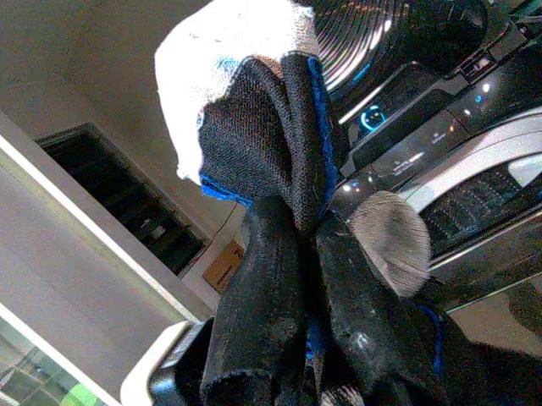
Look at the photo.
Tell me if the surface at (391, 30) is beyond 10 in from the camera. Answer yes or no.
Yes
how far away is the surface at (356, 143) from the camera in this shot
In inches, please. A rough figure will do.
The surface at (356, 143) sits about 25 in away.
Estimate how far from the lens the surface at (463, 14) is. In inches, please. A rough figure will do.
Around 19 in.
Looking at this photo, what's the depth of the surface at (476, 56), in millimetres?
Its depth is about 487 mm.
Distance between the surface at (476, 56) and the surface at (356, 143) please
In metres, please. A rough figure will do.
It's about 0.22 m.
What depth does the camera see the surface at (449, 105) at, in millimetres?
I'd say 526 mm.
